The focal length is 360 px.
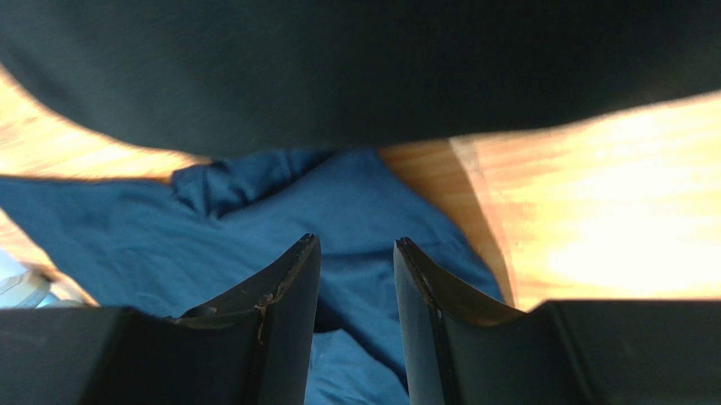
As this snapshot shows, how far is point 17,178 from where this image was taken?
1.340 feet

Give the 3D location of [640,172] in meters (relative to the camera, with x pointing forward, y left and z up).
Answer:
(0.141, -0.111, 0.011)

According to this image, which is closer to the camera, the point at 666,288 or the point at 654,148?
the point at 654,148

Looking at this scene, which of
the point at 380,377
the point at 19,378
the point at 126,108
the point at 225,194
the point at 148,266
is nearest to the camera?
the point at 19,378

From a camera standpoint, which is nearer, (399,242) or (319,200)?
(399,242)

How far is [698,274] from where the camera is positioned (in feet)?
0.511

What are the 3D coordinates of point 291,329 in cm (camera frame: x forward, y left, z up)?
(8.9, 1.6, -3.2)

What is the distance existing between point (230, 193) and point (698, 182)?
0.811 ft

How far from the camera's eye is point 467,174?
0.566 feet

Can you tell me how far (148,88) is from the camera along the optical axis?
0.365ft

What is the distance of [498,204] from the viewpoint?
17.5 cm

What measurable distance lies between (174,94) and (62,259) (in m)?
0.567

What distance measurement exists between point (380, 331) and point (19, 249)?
0.645m

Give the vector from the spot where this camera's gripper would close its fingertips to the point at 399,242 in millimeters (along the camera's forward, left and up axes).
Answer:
(-13, -17, 2)

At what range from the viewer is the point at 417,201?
0.632 ft

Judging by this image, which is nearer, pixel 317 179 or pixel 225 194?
pixel 317 179

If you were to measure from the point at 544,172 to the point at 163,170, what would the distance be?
26.0cm

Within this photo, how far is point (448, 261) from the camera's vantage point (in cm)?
20.6

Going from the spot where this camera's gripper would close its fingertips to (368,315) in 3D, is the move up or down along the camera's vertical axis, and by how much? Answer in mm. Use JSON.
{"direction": "down", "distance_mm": 68}

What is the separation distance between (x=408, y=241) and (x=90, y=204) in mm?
374

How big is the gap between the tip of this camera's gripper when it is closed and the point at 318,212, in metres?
0.080

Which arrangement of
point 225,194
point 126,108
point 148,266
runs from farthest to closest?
point 148,266
point 225,194
point 126,108

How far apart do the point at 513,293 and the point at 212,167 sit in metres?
0.208

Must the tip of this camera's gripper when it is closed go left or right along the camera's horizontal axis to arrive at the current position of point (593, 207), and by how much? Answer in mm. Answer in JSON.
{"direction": "right", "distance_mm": 104}

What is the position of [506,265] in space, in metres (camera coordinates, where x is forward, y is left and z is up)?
(0.196, -0.081, -0.035)

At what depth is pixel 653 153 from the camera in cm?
13.5

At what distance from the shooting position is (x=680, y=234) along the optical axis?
148 millimetres
